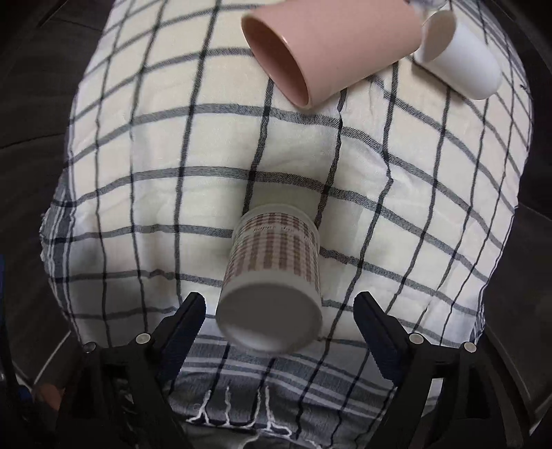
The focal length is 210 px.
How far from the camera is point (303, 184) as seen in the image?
0.511 feet

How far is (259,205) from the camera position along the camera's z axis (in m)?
0.163

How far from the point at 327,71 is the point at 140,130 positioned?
0.157m

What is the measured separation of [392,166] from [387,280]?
0.357ft

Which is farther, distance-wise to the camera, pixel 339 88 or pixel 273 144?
pixel 273 144

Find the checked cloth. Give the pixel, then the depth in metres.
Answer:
[155, 145], 0.144 metres

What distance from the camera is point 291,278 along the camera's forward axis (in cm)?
8.9

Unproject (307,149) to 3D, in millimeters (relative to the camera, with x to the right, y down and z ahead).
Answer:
(21, -64, 145)

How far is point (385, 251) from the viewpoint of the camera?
0.576ft

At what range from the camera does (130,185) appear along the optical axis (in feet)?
0.517

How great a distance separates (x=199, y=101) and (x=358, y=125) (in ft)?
0.404

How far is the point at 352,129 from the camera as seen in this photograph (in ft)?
0.450

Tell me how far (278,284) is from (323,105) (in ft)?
0.419

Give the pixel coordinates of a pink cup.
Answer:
(331, 48)

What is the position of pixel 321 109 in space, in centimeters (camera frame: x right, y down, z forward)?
(3.0, -9.3, 13.3)

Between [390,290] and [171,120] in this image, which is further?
[390,290]

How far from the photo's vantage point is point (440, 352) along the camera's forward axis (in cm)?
5.6

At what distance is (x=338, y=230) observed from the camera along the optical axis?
169 millimetres

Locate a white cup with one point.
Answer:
(459, 58)

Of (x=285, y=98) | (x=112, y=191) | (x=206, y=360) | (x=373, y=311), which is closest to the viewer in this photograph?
(x=373, y=311)
